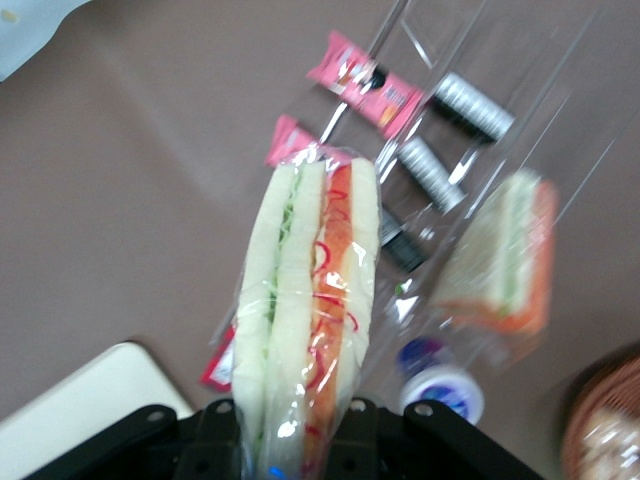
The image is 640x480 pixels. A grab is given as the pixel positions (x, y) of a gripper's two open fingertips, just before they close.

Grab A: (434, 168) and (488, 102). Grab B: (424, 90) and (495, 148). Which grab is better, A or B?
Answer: B

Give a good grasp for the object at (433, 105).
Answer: [[450, 148], [465, 76]]

